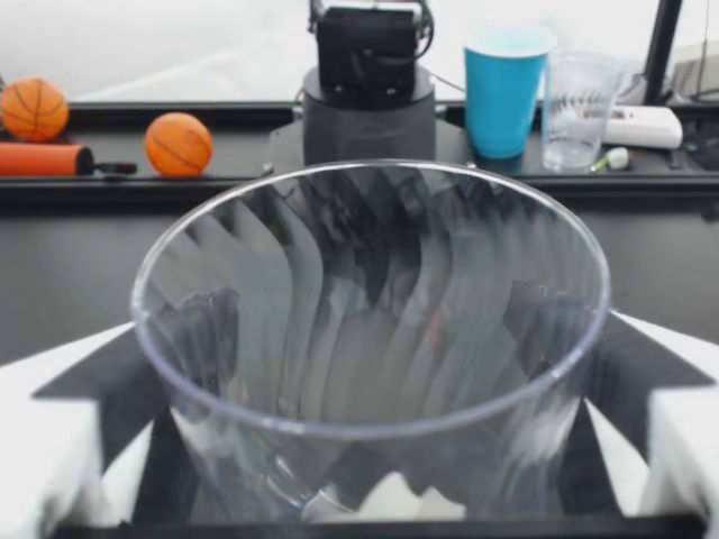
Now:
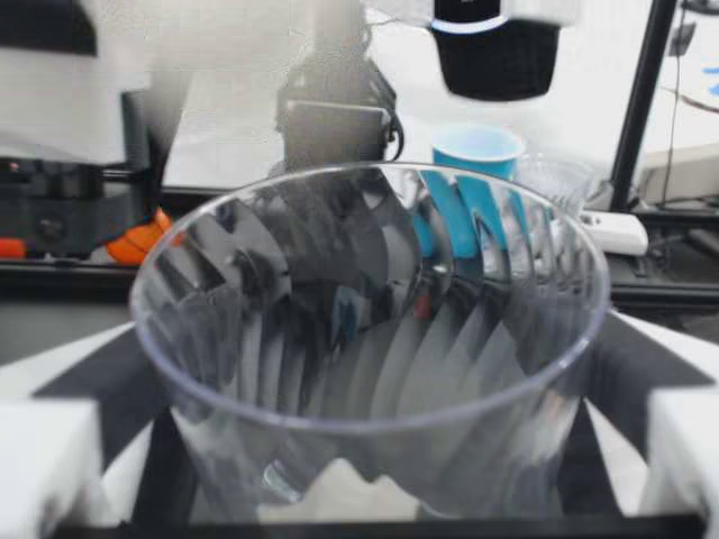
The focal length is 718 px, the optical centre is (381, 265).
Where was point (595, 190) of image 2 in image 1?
[629, 84]
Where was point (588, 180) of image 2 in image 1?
[620, 73]
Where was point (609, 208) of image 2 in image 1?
[643, 101]
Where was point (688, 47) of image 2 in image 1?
out of view
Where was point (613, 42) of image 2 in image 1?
out of view
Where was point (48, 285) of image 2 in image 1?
[98, 197]
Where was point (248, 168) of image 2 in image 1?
[279, 79]
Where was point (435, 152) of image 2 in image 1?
[466, 51]
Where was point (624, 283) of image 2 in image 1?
[658, 174]
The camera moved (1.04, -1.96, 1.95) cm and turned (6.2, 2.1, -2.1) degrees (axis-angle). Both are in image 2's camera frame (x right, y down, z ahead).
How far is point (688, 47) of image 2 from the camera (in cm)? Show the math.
In image 1: out of view, so can't triangulate
Estimated depth ≈ 136.8 cm
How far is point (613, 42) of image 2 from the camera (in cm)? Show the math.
In image 1: out of view, so can't triangulate
Estimated depth ≈ 75.8 cm
